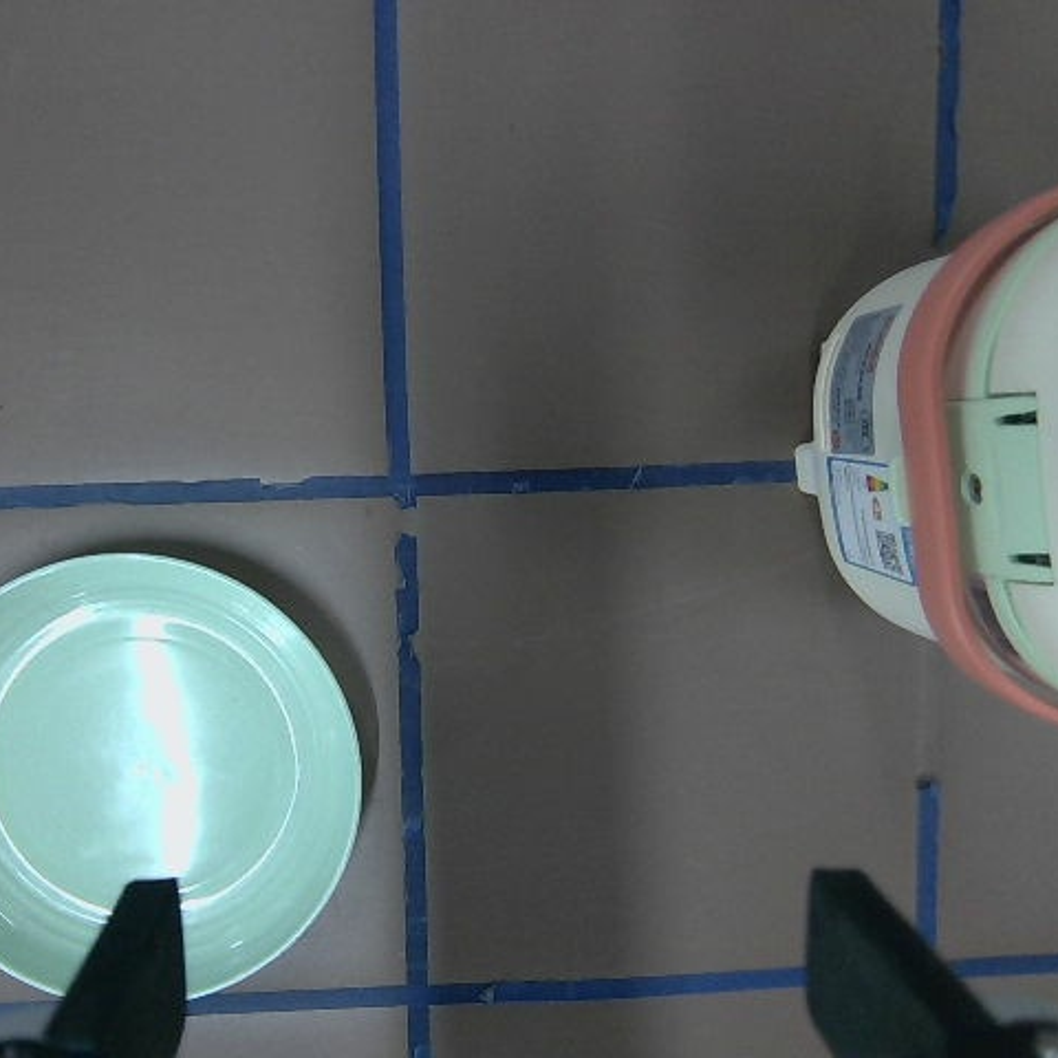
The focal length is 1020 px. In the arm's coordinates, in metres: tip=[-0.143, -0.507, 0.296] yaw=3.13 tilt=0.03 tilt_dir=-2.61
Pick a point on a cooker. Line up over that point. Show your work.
Cooker: pixel (999, 441)
Where the gripper would land: (419, 596)
Offset right in the picture ≈ 0.171 m
Offset up in the picture ≈ 0.069 m
Picture right, in the arm's axes = (cos(yaw), sin(yaw)) = (cos(3.13), sin(3.13)) = (-1.000, 0.012)
Picture up, in the arm's axes = (-sin(yaw), cos(yaw)) = (-0.012, -1.000)
Move = offset right * picture right + offset up * picture up = 0.171 * (-1.000, 0.012) + 0.069 * (-0.012, -1.000) = (-0.172, -0.067) m
Target = tip + move = (-0.143, -0.507) + (-0.172, -0.067) = (-0.315, -0.574) m
Distance to move = sqrt((-0.172)^2 + (-0.067)^2) = 0.185 m
Already lined up (within 0.02 m)? 0.185 >= 0.02, so no
